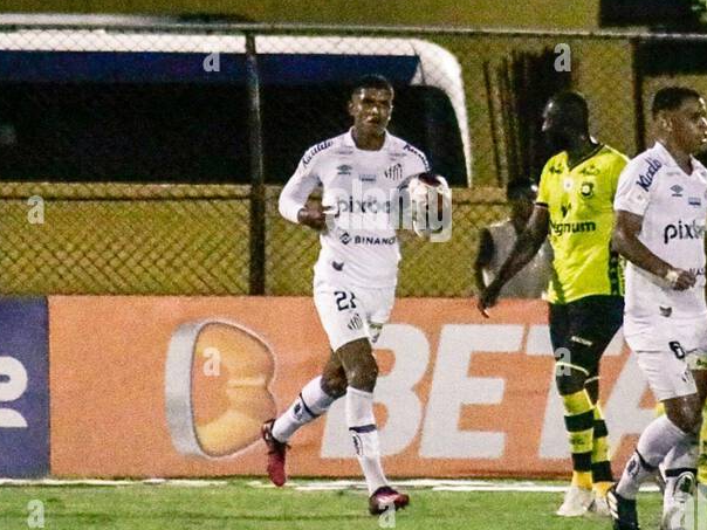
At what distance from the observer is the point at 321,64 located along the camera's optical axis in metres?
22.6

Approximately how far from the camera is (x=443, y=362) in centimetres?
1967

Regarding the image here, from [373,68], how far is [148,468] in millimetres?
4437

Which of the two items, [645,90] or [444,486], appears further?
[645,90]

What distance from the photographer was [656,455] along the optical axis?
47.1 feet

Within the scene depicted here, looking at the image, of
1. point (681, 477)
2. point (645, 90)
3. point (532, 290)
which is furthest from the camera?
point (645, 90)

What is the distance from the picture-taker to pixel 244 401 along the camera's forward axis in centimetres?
1954

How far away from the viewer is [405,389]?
19622mm

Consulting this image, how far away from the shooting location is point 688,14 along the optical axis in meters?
25.5

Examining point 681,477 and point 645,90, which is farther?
point 645,90

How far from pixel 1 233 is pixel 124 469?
192 cm

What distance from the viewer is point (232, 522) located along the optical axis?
16.0m

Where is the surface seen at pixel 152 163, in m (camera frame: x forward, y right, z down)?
(22.24, -1.46, -0.74)

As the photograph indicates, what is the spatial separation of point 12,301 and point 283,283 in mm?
2131

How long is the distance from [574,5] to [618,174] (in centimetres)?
945

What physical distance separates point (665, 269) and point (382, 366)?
5758 mm

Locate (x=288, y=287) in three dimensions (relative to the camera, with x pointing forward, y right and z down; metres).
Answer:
(20.60, -0.44, 0.15)

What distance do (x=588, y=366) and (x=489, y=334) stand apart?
2.90 m

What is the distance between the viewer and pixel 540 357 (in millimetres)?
19737

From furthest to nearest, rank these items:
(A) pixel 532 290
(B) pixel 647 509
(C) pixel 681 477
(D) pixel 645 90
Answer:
(D) pixel 645 90, (A) pixel 532 290, (B) pixel 647 509, (C) pixel 681 477

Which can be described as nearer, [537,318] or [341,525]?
[341,525]

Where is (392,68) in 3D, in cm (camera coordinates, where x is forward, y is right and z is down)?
(2269, 29, -147)

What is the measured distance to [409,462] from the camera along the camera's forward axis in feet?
64.3
